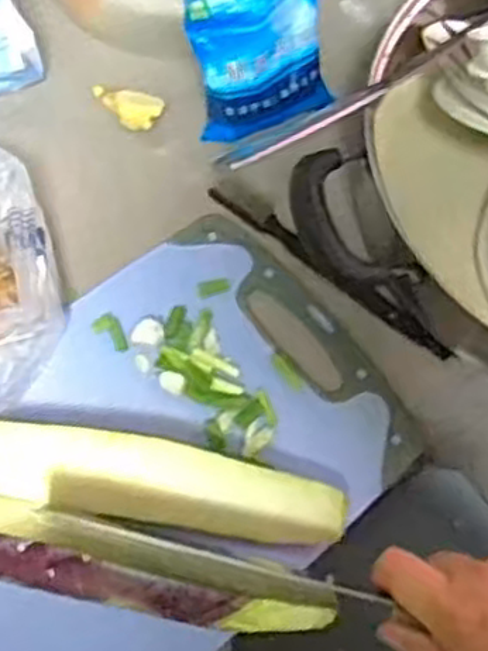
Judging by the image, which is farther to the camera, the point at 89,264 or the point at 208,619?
the point at 89,264

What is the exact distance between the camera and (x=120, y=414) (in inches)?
22.59

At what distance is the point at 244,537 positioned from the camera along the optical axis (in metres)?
0.547

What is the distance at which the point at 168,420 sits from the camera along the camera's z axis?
575 millimetres

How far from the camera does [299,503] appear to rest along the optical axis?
1.780ft

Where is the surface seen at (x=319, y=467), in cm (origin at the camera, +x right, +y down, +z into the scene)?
(4.5, 8.5, 57.3)

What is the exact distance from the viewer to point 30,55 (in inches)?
24.21

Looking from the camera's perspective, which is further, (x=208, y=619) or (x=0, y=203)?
(x=0, y=203)

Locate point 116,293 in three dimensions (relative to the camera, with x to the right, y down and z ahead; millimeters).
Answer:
(-83, -21, 599)

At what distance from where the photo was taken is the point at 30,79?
2.055 feet

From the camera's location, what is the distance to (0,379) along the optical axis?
55.0 cm

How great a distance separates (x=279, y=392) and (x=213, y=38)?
0.741 feet

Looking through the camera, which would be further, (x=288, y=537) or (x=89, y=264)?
(x=89, y=264)

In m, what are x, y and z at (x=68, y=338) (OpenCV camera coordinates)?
(-0.111, 0.008, 0.585)

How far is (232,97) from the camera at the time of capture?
0.608 metres

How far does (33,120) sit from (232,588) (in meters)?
0.346

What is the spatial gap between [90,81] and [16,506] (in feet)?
1.011

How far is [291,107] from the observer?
2.072 ft

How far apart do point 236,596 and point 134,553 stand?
5.8 centimetres

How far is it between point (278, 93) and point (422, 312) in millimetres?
175

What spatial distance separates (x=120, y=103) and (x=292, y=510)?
0.293 m
